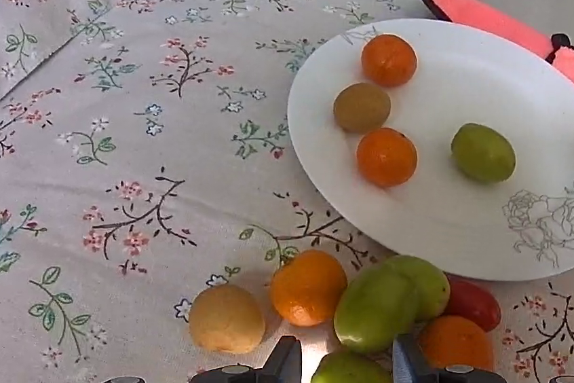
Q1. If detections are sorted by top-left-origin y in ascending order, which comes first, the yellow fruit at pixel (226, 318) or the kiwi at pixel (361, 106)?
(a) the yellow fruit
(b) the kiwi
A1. b

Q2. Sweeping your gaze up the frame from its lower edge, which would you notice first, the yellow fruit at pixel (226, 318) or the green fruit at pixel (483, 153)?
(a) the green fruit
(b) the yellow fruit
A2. b

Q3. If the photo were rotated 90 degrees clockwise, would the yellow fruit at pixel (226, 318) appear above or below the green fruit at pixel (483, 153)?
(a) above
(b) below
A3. a

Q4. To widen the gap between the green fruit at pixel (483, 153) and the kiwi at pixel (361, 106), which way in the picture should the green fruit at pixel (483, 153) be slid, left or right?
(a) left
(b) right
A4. b

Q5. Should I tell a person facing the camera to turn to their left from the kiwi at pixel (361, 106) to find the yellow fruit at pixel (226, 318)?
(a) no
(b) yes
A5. a

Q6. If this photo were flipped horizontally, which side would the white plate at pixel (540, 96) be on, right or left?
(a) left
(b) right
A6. a

